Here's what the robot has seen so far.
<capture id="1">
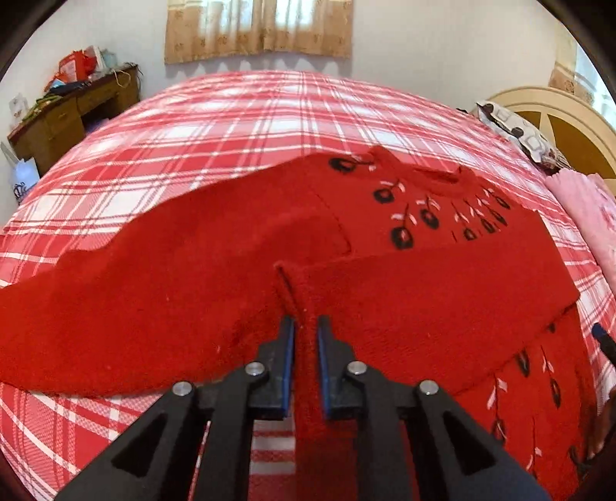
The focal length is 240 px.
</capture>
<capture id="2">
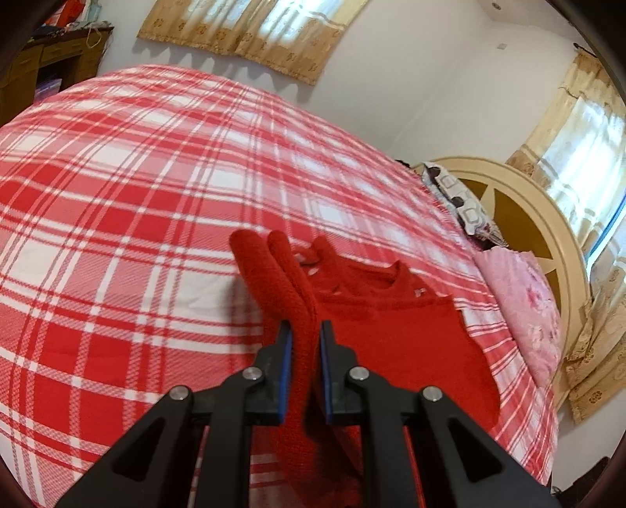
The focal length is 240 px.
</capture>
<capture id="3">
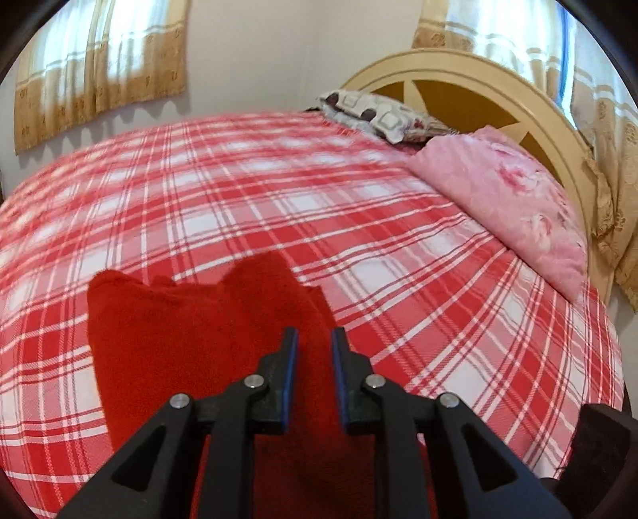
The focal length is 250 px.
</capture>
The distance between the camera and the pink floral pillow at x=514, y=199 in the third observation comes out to 40.0 centimetres.
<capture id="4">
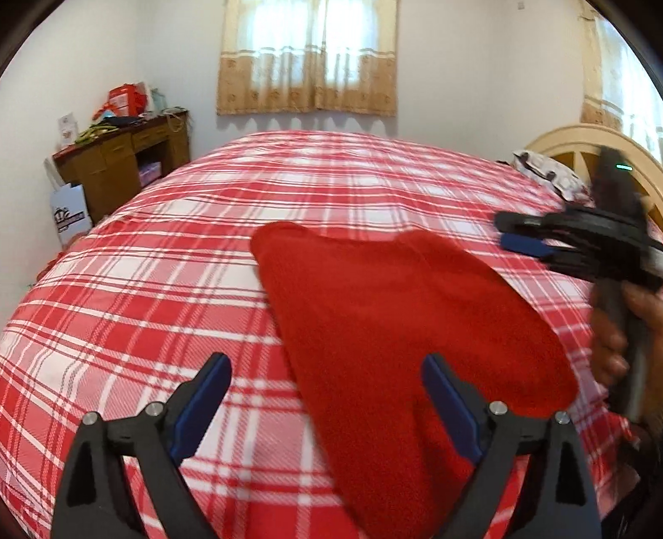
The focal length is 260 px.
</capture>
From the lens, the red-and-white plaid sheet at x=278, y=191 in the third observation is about 38.7 centimetres away.
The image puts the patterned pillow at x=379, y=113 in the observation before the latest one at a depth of 75.2 centimetres.
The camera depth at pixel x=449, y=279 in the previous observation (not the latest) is 29.7 centimetres.
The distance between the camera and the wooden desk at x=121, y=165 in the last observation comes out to 112.8 centimetres.
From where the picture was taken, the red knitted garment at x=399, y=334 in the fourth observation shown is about 18.6 centimetres away.
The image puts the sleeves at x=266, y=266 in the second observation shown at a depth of 13.2 centimetres.
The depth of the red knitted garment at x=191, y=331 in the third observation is 15.5 centimetres.
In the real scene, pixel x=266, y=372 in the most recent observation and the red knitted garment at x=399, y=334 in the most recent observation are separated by 10.5 centimetres, point to point.
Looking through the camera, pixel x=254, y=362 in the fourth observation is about 18.3 centimetres away.
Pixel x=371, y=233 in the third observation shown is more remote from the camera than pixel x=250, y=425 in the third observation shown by 28.1 centimetres.
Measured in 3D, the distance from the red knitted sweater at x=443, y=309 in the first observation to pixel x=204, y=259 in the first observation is 16.2 centimetres.
